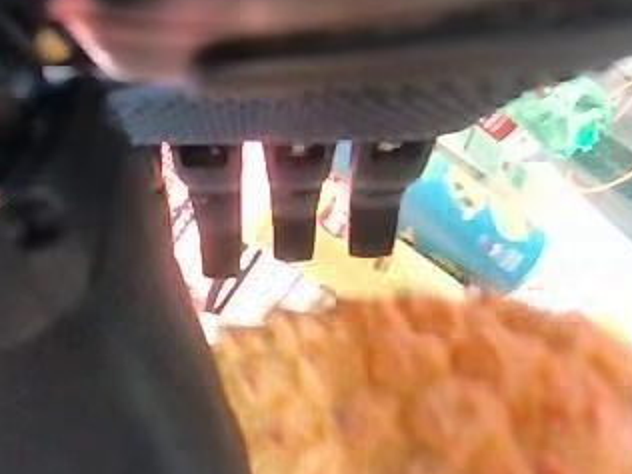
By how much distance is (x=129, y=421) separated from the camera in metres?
0.065

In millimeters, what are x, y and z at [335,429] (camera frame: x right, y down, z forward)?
(4, 38, 117)

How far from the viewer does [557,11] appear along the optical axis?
0.179 ft

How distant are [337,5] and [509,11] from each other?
1.4cm

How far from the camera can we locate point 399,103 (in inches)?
2.70

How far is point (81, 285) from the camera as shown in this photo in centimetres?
5.7

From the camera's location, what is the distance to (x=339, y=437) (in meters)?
0.116

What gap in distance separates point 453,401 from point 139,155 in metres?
0.080

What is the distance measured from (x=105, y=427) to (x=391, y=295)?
85 mm

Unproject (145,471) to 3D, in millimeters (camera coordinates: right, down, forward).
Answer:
(-21, 29, 69)

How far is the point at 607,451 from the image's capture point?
12.0 centimetres

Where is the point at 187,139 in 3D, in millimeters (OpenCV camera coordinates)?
(-17, -13, 78)

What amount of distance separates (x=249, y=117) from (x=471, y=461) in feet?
0.267

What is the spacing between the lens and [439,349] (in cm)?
12.1

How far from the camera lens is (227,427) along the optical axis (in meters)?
0.083

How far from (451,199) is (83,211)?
1.275 feet

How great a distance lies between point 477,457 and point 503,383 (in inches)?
0.59

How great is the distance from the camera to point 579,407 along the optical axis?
0.394 ft
